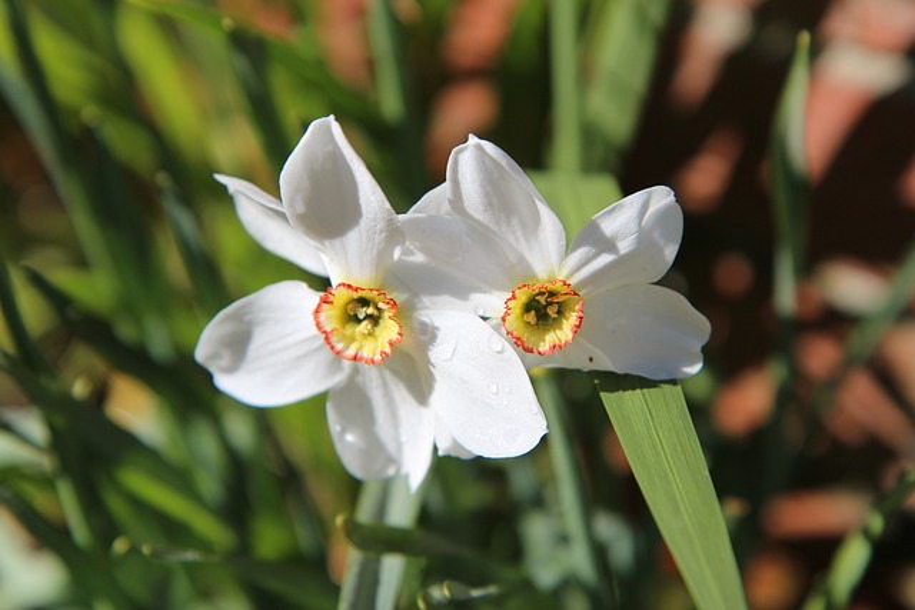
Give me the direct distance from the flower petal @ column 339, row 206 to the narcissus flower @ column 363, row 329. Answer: 25 mm
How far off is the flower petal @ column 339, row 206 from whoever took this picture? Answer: 230 mm
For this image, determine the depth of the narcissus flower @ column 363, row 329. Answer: 244 mm
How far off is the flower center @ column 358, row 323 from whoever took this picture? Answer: 247 mm
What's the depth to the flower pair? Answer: 234 mm
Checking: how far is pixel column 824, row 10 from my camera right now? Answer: 366 mm
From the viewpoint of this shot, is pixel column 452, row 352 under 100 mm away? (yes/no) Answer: No
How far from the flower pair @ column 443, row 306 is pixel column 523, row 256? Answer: 16 mm
